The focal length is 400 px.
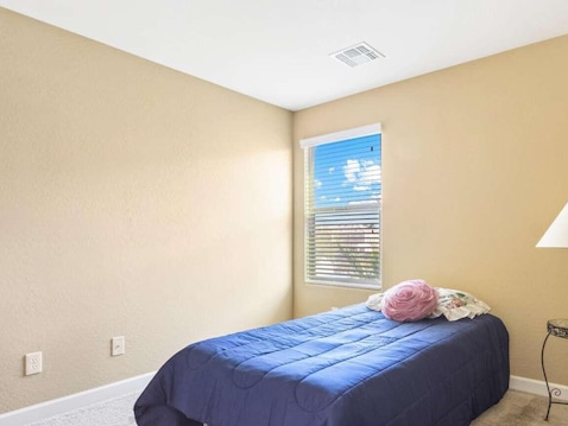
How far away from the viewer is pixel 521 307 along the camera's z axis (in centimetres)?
269

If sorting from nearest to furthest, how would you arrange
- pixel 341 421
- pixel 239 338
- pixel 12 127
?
pixel 341 421, pixel 239 338, pixel 12 127

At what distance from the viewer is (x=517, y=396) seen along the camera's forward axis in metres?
2.54

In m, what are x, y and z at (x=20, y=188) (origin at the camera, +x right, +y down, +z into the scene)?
(-1.54, -0.14, 2.47)

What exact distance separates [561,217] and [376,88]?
1928 millimetres

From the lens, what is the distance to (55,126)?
2.62 metres

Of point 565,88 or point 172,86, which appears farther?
point 172,86

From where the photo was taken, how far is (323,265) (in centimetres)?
397

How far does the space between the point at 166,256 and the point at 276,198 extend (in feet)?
4.29

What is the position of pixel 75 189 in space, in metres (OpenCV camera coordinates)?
(-1.34, -0.15, 2.69)

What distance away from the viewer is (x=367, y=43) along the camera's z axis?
277 centimetres

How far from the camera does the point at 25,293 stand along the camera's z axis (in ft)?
8.04

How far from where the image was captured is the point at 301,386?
1.47 meters

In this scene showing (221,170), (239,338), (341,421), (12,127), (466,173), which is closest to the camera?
(341,421)

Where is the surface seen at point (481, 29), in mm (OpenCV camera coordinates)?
(1262, -1167, 2554)

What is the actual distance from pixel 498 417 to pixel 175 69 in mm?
3294

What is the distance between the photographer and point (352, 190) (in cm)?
377

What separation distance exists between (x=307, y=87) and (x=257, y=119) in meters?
0.59

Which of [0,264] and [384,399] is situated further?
[0,264]

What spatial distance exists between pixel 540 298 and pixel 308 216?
2189mm

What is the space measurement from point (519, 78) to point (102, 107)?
2.88 meters

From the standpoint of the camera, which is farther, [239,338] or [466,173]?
[466,173]

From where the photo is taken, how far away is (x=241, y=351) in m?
1.86
